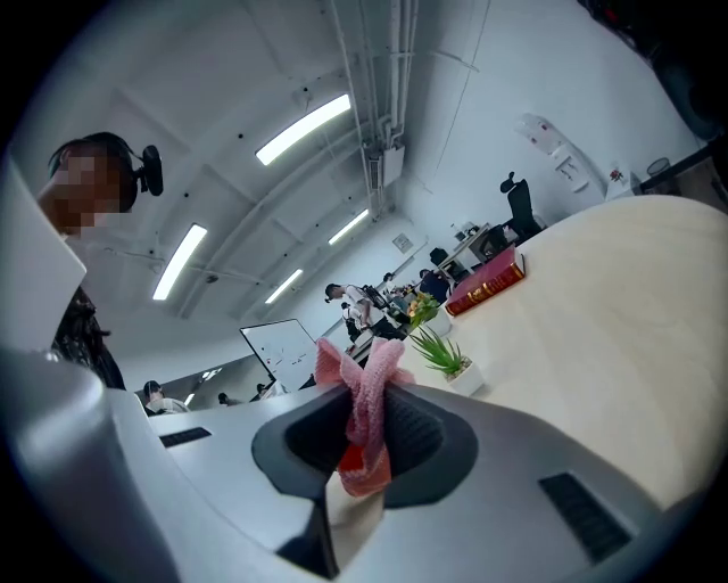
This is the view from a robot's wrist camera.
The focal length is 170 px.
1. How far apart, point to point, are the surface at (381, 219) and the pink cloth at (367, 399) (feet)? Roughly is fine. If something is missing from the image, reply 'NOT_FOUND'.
19 feet
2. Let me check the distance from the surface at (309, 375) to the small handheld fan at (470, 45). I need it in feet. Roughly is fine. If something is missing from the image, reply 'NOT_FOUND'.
NOT_FOUND
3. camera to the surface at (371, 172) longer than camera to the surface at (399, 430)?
Yes
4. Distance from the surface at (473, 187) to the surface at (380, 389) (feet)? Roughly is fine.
11 feet
